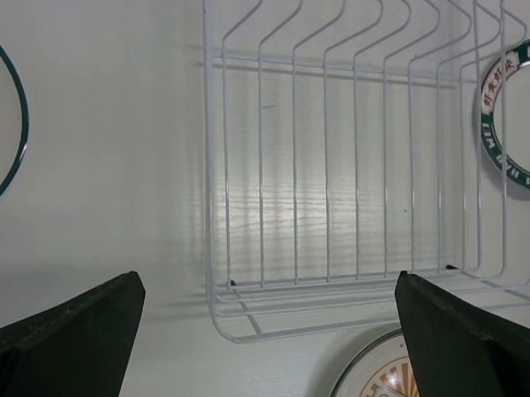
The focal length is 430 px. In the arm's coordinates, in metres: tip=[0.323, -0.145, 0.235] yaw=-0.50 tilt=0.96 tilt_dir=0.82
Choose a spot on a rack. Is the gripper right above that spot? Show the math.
Rack: pixel (370, 151)
Where the gripper would land: (188, 262)
Gap right in the image ≈ 0.176 m
Gap up in the image ≈ 0.106 m
Image right, in the arm's axes = (cos(yaw), sin(yaw)) = (cos(-0.50), sin(-0.50)) = (0.878, -0.479)
Image up, in the arm's axes = (-sin(yaw), cos(yaw)) = (0.479, 0.878)
Move = gap right × image right + gap up × image up = 0.176 × (0.878, -0.479) + 0.106 × (0.479, 0.878) = (0.205, 0.009) m
Target = tip + move = (0.323, -0.145) + (0.205, 0.009) = (0.528, -0.136) m
Length of the move = √(0.205² + 0.009²) = 0.205 m
Lined up (within 0.02 m)? 0.205 ≥ 0.02, so no
